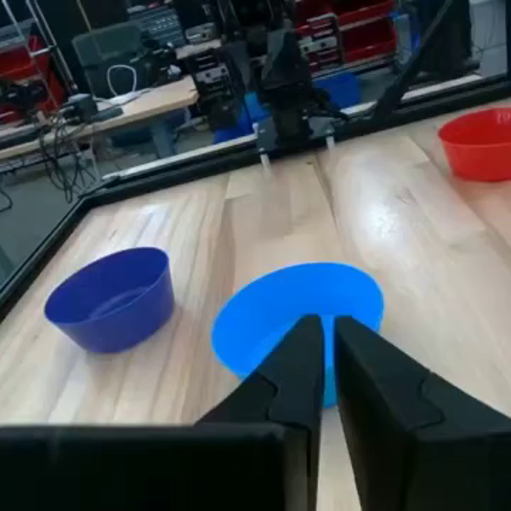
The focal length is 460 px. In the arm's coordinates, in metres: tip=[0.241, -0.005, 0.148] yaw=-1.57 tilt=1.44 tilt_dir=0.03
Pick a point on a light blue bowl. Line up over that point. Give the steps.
Light blue bowl: at (330, 290)
Going straight down, the gripper lands: below the picture
Offset right in the picture ≈ -0.008 m
Offset up in the picture ≈ 0.219 m
Picture right, in the arm's axes = (cos(yaw), sin(yaw)) = (cos(-1.57), sin(-1.57)) = (0.001, -1.000)
Picture up, in the arm's axes = (-sin(yaw), cos(yaw)) = (1.000, 0.001)
Move = offset right * picture right + offset up * picture up = -0.008 * (0.001, -1.000) + 0.219 * (1.000, 0.001) = (0.219, 0.008) m
Target = tip + move = (0.241, -0.005) + (0.219, 0.008) = (0.460, 0.003) m
Length of the move = sqrt(0.219^2 + 0.008^2) = 0.219 m
Already lined up (within 0.02 m)? 0.219 >= 0.02, so no
